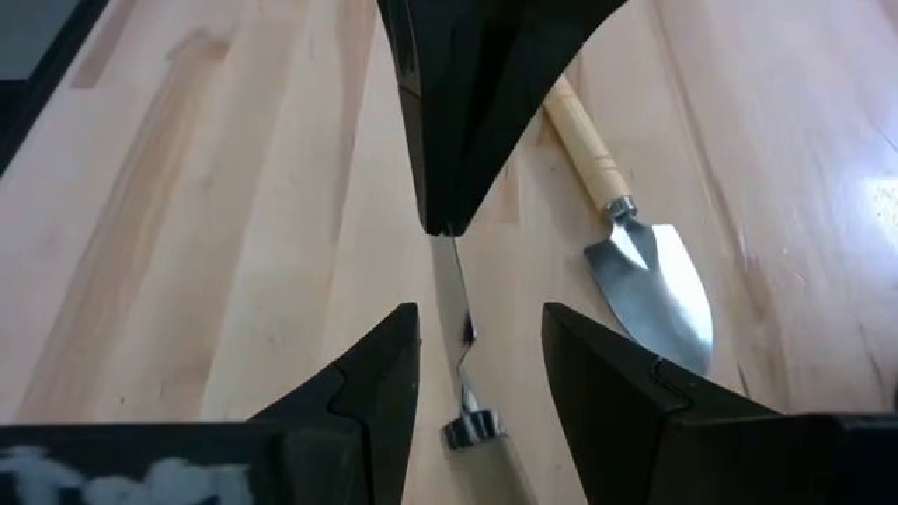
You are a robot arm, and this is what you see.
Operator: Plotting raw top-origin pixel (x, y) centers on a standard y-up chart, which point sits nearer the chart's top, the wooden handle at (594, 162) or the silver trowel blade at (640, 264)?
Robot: the silver trowel blade
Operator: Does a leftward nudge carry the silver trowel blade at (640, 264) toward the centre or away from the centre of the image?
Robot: toward the centre
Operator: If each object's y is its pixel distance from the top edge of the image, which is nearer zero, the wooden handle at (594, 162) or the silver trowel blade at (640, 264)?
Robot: the wooden handle
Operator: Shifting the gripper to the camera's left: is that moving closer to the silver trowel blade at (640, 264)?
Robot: no
